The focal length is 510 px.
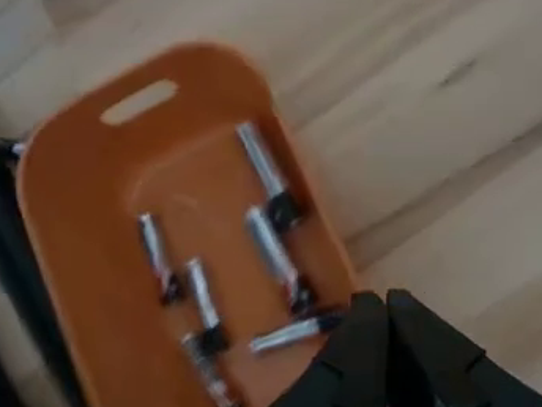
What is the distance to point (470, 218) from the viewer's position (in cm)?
21.4

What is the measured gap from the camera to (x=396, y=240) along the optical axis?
22.2 cm

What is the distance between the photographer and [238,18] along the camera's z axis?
255 millimetres

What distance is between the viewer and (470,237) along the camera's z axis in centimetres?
21.3

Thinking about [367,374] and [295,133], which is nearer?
[367,374]

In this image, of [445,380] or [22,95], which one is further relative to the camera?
[22,95]

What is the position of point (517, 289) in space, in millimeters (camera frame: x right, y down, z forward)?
(105, 36, 205)

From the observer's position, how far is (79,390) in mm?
237

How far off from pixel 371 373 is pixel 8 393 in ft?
0.81

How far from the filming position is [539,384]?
0.20 metres

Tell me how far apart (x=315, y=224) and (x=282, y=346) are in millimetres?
57

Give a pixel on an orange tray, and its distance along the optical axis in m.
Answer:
(174, 226), 0.249 m

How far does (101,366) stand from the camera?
20.0cm

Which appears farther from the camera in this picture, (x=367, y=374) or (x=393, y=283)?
(x=393, y=283)

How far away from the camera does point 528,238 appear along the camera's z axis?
0.676 ft

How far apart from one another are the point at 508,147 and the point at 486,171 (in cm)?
1.4

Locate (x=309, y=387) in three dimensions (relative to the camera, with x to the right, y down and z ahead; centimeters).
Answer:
(0.5, 2.4, 6.5)

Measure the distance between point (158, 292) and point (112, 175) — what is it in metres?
0.06
